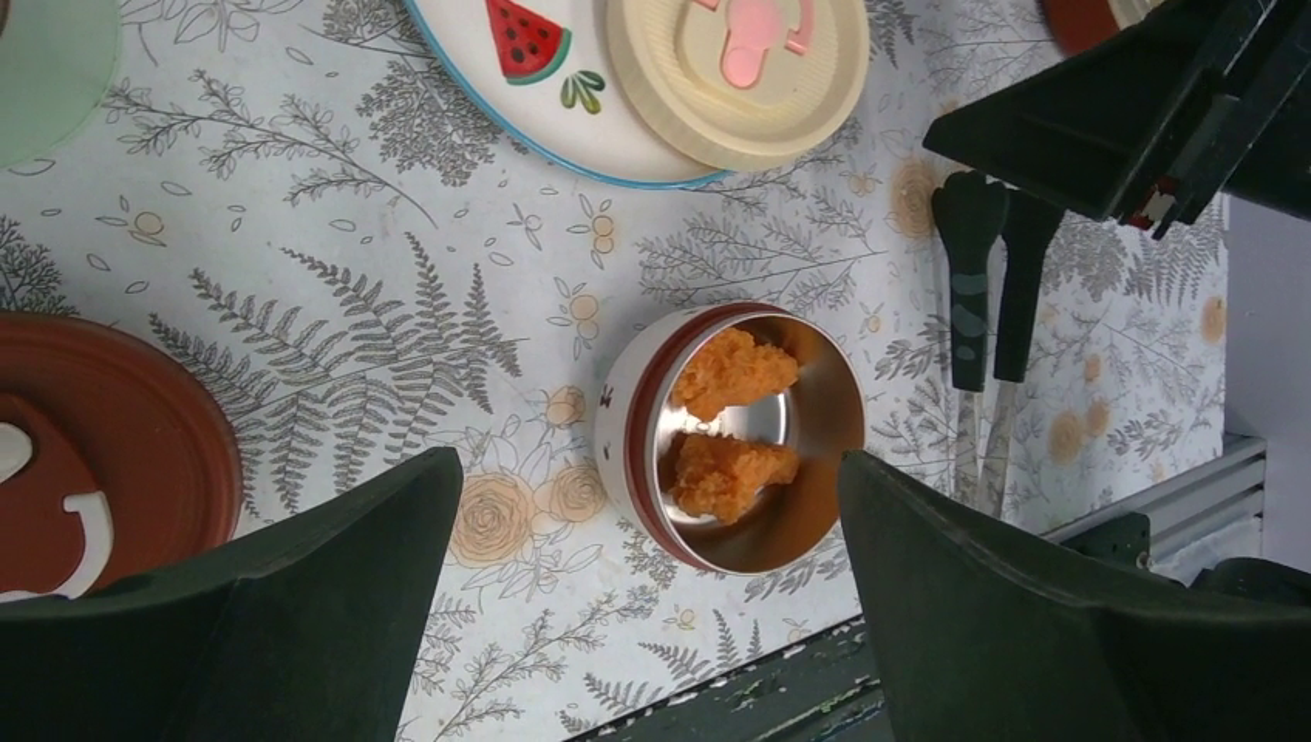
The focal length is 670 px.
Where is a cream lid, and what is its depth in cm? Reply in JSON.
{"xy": [739, 70], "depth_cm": 27.2}
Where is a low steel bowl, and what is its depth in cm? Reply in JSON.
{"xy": [807, 418], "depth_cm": 32.4}
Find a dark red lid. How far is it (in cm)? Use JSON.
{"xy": [112, 408], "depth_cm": 20.4}
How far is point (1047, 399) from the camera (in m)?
0.454
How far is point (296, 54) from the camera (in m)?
0.232
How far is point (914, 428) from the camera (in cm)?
39.4
